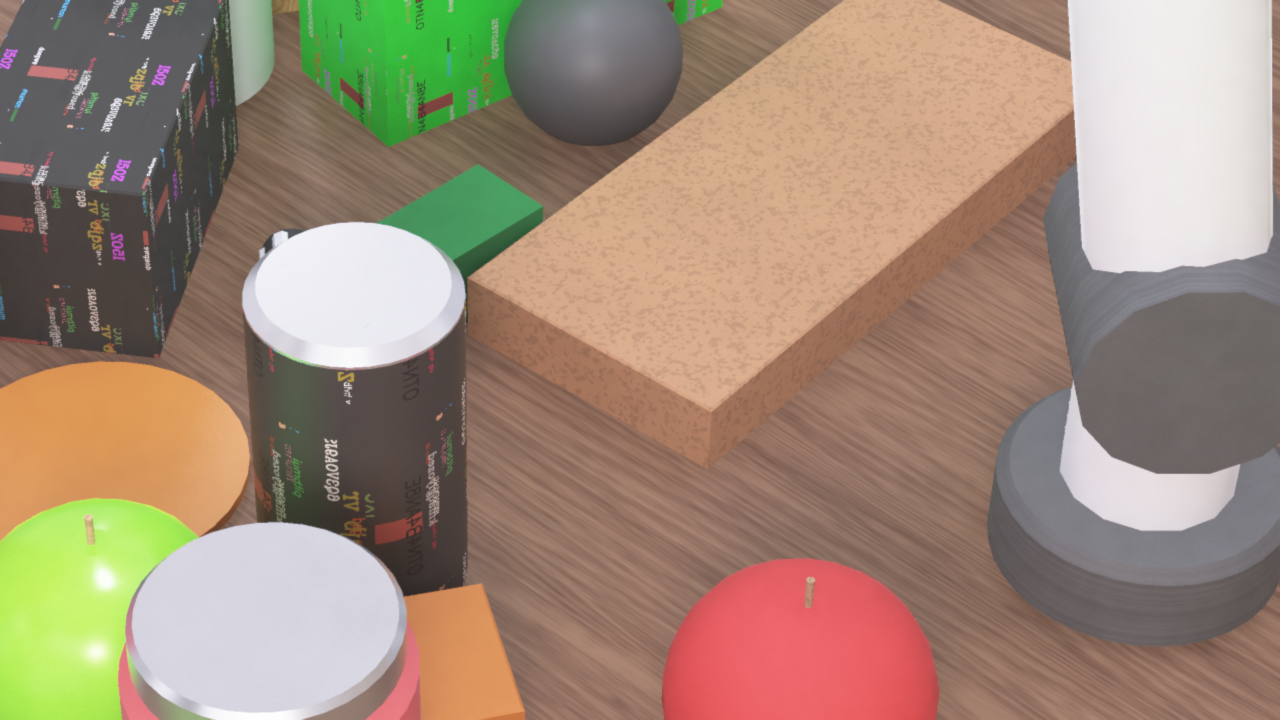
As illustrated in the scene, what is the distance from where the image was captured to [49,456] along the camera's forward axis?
1061mm

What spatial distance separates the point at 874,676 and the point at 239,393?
0.932ft

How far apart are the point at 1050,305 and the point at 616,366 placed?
17.0 centimetres

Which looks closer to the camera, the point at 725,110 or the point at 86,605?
the point at 86,605

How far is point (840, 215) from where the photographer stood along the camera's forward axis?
1.132 meters

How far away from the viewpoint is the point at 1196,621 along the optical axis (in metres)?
1.006

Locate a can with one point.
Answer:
(362, 395)

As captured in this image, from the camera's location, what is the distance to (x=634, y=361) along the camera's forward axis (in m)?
1.070

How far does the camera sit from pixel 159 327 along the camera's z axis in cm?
110.0

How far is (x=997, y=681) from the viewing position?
3.290 feet

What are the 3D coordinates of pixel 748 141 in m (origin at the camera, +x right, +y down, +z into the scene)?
(0.039, -0.079, 1.163)

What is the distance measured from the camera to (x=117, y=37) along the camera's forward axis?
112.3cm

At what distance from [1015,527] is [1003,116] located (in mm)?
218

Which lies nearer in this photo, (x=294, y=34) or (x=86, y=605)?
(x=86, y=605)

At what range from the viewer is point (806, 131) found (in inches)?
46.02

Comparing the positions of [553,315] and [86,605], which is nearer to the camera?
[86,605]

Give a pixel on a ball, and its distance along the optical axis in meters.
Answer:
(593, 66), 1.157 meters

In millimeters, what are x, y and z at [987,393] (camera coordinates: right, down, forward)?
(120, 12, 1105)

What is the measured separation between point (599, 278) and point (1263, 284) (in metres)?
0.258
